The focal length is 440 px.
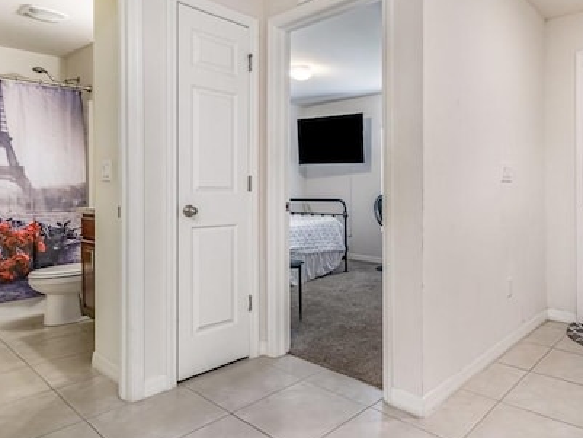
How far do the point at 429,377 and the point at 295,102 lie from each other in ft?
17.8

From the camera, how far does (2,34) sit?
4.00 meters

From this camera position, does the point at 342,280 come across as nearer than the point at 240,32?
No

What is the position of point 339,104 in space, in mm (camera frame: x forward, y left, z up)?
(6468, -748, 1742)

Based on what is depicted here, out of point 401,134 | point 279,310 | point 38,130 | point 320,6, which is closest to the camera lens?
point 401,134

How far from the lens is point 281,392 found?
2.26 meters

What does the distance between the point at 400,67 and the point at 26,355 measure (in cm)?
283

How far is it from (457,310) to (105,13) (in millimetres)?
2465

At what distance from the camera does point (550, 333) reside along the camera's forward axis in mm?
2872

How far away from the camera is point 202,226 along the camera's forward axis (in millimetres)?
2483

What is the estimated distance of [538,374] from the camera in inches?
89.2

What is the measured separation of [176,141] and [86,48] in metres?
2.58

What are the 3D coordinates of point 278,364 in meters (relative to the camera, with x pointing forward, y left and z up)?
(2.62, 0.06, -0.84)

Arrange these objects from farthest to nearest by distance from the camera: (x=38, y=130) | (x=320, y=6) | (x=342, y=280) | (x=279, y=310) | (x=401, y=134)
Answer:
(x=342, y=280), (x=38, y=130), (x=279, y=310), (x=320, y=6), (x=401, y=134)

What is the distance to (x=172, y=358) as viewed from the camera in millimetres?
2396

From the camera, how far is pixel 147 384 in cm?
231

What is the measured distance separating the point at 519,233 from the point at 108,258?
2538mm

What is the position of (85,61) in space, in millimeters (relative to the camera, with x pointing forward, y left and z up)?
(4291, 1875, 1466)

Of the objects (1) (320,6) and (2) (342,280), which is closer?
(1) (320,6)

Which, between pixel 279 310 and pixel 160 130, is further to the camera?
pixel 279 310

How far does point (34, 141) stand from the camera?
4007 mm

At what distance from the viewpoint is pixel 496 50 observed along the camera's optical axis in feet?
8.00

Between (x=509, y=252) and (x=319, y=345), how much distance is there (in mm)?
1370
